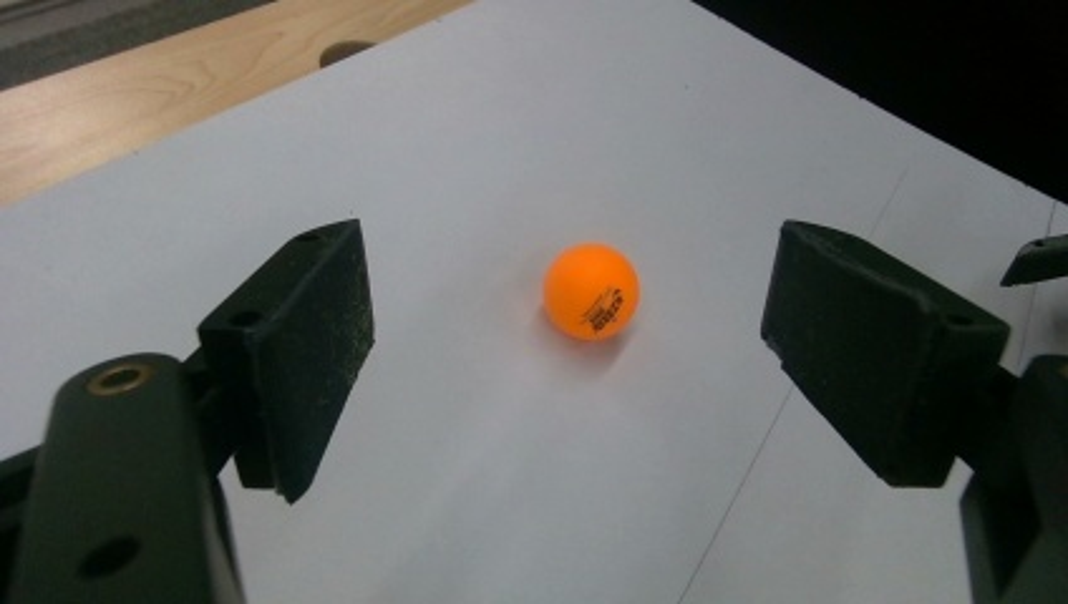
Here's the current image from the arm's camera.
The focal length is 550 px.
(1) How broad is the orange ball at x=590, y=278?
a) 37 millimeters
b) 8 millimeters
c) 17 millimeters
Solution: a) 37 millimeters
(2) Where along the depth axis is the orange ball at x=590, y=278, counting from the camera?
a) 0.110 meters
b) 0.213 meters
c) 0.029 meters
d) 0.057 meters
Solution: b) 0.213 meters
